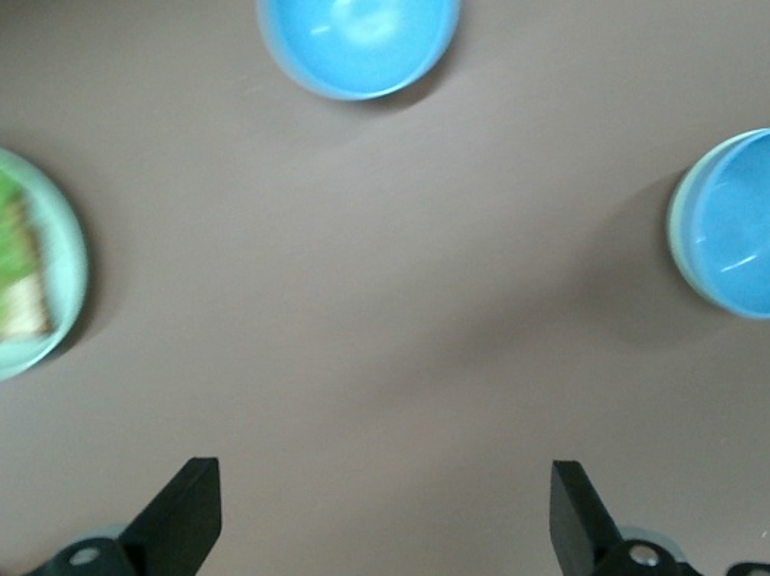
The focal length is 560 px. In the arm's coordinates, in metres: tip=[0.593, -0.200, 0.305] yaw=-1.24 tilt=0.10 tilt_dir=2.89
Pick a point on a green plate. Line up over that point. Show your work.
Green plate: pixel (64, 256)
Going straight down, the gripper lands at: (431, 271)
Offset right in the picture ~ -0.316 m
Offset up in the picture ~ 0.019 m
Picture right, in the arm's axes = (cos(yaw), sin(yaw)) = (cos(-1.24), sin(-1.24)) = (0.325, -0.946)
Picture up, in the arm's axes = (-sin(yaw), cos(yaw)) = (0.946, 0.325)
Move = offset right * picture right + offset up * picture up = -0.316 * (0.325, -0.946) + 0.019 * (0.946, 0.325) = (-0.085, 0.305) m
Goal = tip + move = (0.593, -0.200) + (-0.085, 0.305) = (0.508, 0.105) m
Length of the move = sqrt((-0.085)**2 + 0.305**2) = 0.317 m
Lined up before the move (within 0.02 m)? 0.317 >= 0.02, so no
